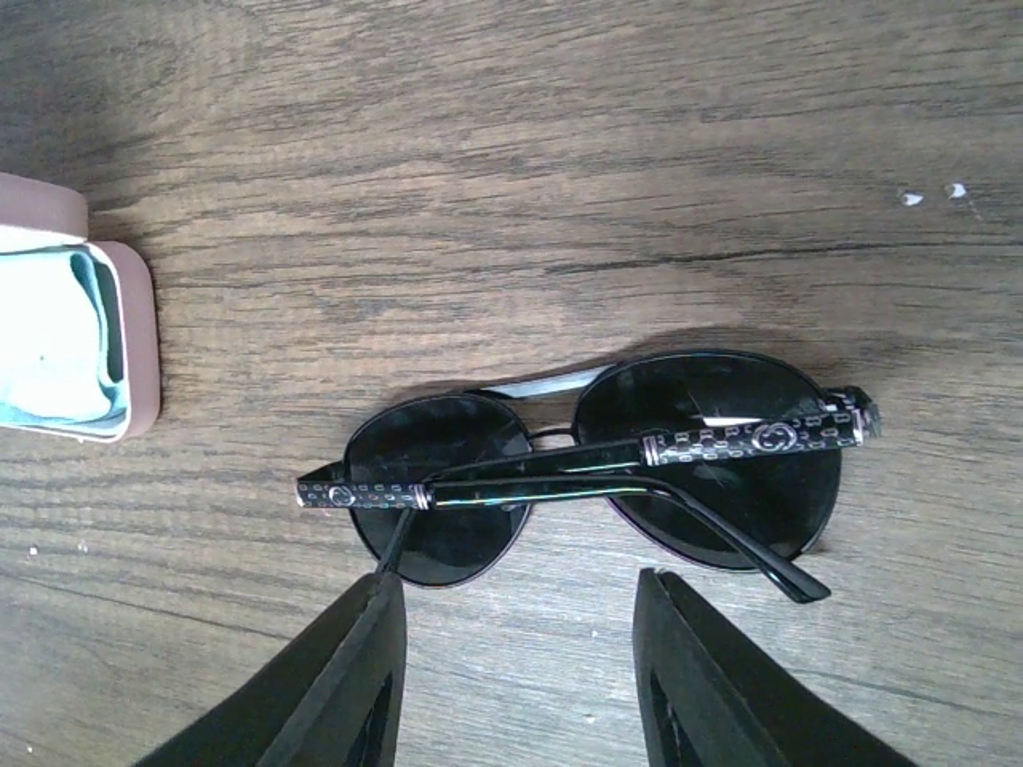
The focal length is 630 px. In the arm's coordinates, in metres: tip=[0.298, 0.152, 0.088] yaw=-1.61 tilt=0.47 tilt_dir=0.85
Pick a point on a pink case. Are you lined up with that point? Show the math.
Pink case: at (40, 214)
Spot straight below the gripper: (602, 502)
Error right in the picture ≈ -0.166 m
Error up in the picture ≈ 0.072 m
Picture right, in the arm's axes = (cos(yaw), sin(yaw)) = (cos(-1.61), sin(-1.61)) = (-0.039, -0.999)
Picture up, in the arm's axes = (-sin(yaw), cos(yaw)) = (0.999, -0.039)
Move = error right × picture right + error up × picture up = -0.166 × (-0.039, -0.999) + 0.072 × (0.999, -0.039) = (0.078, 0.163) m
New position = tip + move = (0.298, 0.152) + (0.078, 0.163) = (0.376, 0.315) m
Distance to move = √(0.078² + 0.163²) = 0.181 m
Lined up (within 0.02 m)? 0.181 ≥ 0.02, so no
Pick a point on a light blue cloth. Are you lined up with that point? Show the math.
Light blue cloth: at (61, 379)
Spot straight below the gripper: (602, 502)
Error right in the picture ≈ -0.200 m
Error up in the picture ≈ 0.017 m
Picture right, in the arm's axes = (cos(yaw), sin(yaw)) = (cos(-1.61), sin(-1.61)) = (-0.039, -0.999)
Picture up, in the arm's axes = (-sin(yaw), cos(yaw)) = (0.999, -0.039)
Move = error right × picture right + error up × picture up = -0.200 × (-0.039, -0.999) + 0.017 × (0.999, -0.039) = (0.025, 0.199) m
New position = tip + move = (0.298, 0.152) + (0.025, 0.199) = (0.323, 0.351) m
Distance to move = √(0.025² + 0.199²) = 0.201 m
Lined up (within 0.02 m)? 0.201 ≥ 0.02, so no
